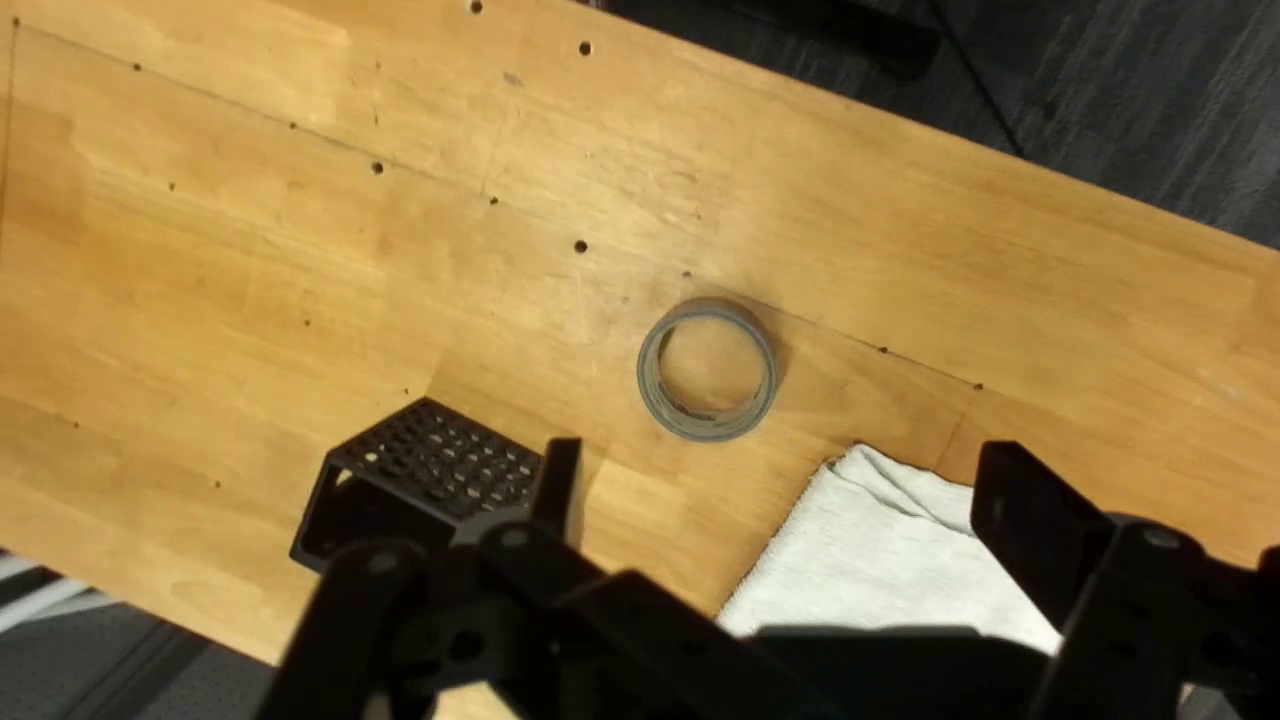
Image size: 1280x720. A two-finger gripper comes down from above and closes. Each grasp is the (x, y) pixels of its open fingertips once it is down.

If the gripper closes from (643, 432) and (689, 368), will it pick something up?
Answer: Yes

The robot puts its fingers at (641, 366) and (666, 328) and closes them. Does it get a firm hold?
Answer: No

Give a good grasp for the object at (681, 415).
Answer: [[631, 340], [675, 354]]

